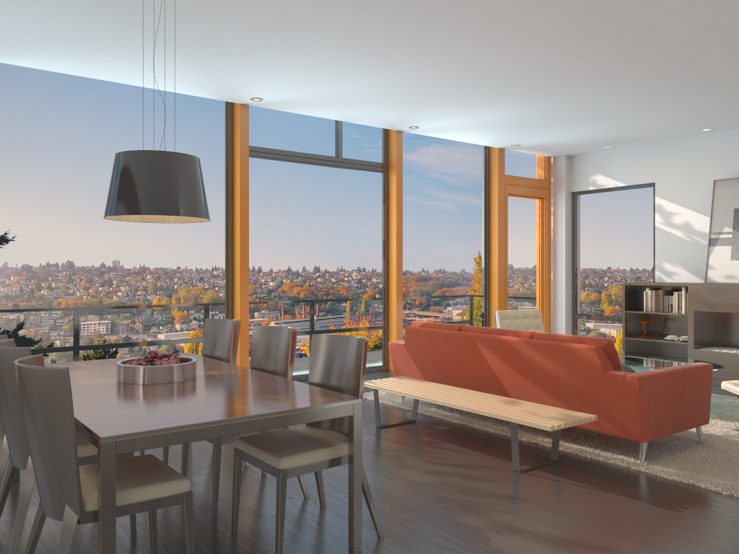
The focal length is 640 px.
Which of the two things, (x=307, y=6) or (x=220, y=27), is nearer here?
(x=307, y=6)

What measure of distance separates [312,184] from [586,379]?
4.40 metres

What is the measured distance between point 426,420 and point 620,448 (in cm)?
167

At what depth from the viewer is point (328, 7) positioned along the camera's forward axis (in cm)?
445

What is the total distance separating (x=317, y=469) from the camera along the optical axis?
2974 millimetres

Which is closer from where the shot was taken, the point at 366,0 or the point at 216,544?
the point at 216,544

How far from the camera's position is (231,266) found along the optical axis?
7.11m

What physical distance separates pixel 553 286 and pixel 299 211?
15.5ft

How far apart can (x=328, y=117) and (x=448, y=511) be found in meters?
5.27

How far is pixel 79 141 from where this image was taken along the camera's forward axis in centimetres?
619

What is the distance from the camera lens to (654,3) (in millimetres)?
4380

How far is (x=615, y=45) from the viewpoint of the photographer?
17.0ft

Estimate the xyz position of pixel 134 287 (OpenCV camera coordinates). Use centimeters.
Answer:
(-239, 16, 651)

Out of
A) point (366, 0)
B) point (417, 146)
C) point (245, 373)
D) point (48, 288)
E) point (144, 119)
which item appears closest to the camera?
point (245, 373)

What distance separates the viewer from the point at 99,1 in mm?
4355

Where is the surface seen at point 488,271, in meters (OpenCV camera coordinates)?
(1.78, 0.00, 9.62)

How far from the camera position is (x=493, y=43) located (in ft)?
16.9

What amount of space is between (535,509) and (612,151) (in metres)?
7.36

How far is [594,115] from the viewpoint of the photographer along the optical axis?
7506 mm

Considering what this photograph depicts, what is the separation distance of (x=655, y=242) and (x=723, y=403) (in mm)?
3473

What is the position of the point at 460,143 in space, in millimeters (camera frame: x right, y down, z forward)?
(1329, -1857, 9318)

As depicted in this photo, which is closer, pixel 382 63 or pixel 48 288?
pixel 382 63

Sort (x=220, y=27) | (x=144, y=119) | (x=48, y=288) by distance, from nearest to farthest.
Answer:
(x=220, y=27), (x=48, y=288), (x=144, y=119)
